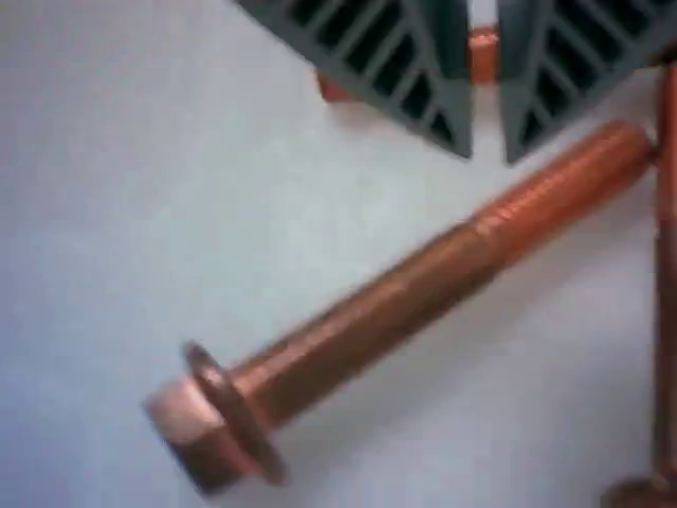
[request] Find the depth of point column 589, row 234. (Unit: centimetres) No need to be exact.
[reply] 17 centimetres
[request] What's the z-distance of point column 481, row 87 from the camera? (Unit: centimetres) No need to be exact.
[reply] 15 centimetres
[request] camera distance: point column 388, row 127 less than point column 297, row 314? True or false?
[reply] true
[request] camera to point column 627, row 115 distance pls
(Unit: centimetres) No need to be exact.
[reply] 15 centimetres
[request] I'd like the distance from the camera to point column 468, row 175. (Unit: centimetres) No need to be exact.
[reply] 16 centimetres
